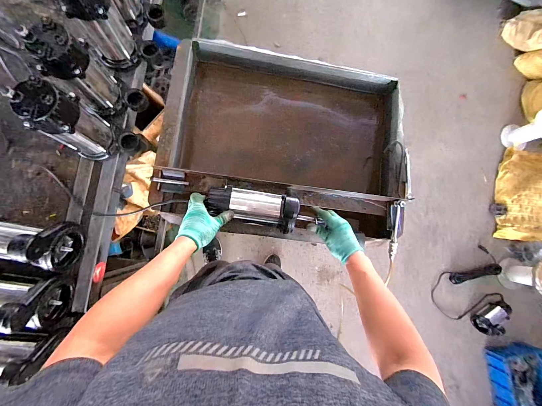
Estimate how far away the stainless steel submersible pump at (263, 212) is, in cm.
61.4
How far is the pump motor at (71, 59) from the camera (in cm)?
60.4
